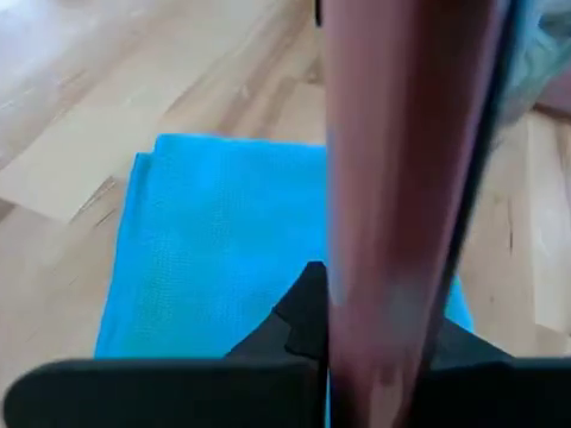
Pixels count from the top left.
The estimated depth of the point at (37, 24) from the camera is 0.25 meters.
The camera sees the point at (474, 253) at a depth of 0.20 meters.
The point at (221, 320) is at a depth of 0.16 meters.
